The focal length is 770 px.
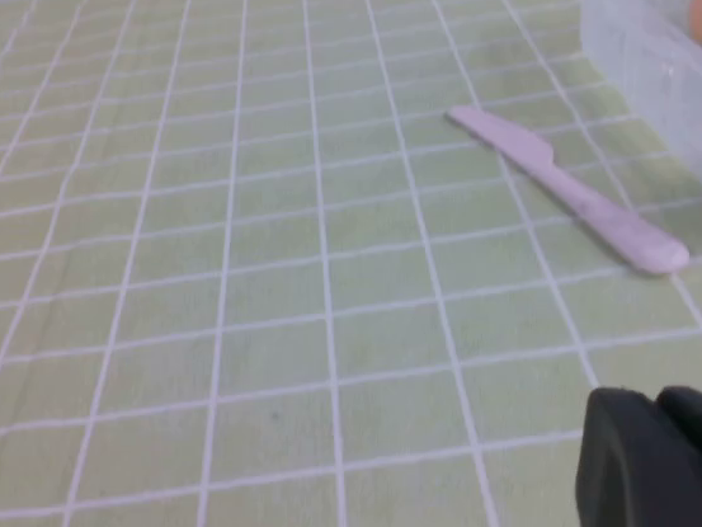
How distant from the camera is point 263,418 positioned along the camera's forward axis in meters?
0.289

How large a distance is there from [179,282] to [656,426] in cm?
28.9

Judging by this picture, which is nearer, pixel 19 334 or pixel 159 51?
pixel 19 334

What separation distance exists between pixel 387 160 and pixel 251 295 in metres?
0.119

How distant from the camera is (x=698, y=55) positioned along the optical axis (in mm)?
334

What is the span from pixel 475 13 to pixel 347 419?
36.7 centimetres

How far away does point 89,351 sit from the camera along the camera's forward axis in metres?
0.332

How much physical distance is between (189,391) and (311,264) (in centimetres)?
8.5

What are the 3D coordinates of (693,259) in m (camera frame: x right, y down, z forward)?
(0.143, -0.002, 0.323)

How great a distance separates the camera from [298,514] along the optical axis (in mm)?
255

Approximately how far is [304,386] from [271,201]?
0.439 ft

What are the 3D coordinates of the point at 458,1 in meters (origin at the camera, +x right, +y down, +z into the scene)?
(0.079, -0.191, 0.572)

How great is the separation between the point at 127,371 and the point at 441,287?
0.446 feet

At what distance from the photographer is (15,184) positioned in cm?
45.2

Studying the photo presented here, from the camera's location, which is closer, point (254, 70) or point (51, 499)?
point (51, 499)

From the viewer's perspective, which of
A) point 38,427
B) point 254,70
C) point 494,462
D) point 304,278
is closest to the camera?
point 494,462

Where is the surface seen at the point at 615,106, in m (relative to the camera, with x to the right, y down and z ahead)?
(0.145, -0.086, 0.427)

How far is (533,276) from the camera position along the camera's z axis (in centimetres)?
32.9

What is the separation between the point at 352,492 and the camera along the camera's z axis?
259 millimetres

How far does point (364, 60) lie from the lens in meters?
0.519

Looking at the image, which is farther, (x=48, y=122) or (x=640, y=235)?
(x=48, y=122)

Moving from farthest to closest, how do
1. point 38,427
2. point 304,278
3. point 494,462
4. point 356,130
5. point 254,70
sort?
point 254,70 → point 356,130 → point 304,278 → point 38,427 → point 494,462

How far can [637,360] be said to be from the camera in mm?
286
